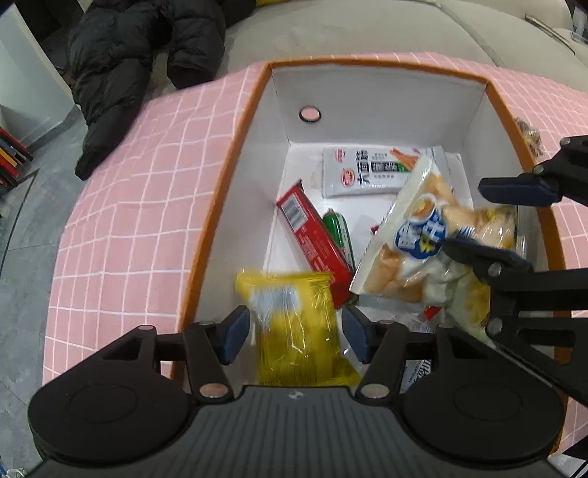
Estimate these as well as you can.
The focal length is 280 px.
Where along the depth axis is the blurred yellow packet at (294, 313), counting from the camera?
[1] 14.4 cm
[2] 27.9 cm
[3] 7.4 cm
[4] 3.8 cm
[1] 14.4 cm

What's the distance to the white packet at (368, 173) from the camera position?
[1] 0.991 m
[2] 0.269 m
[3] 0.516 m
[2] 0.269 m

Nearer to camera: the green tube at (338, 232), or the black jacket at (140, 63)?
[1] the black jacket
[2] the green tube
[2] the green tube

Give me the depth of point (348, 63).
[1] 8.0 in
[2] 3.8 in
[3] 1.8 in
[1] 8.0 in

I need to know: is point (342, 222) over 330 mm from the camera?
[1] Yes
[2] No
[2] No

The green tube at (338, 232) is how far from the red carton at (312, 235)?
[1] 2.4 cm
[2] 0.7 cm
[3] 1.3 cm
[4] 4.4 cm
[1] 2.4 cm

